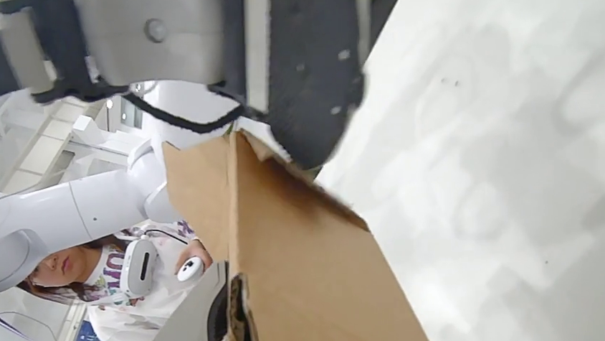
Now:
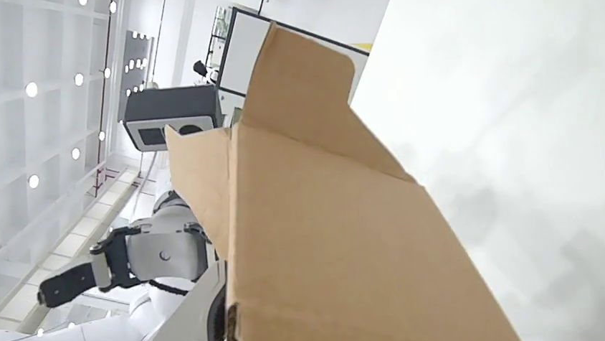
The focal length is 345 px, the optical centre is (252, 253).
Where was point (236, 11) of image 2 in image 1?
out of view
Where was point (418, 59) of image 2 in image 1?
out of view
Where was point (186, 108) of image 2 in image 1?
out of view
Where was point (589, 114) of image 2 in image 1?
out of view
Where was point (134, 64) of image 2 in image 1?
out of view
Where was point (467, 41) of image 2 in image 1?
out of view
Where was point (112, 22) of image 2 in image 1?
out of view
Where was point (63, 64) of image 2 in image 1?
out of view
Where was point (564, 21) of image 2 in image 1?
out of view
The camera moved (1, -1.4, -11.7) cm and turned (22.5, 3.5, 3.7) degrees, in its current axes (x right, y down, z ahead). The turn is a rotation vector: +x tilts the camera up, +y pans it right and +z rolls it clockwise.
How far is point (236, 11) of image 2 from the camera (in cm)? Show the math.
In image 1: out of view, so can't triangulate
Depth ≈ 144.1 cm
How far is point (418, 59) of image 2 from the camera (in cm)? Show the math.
In image 1: out of view, so can't triangulate
Depth ≈ 39.7 cm
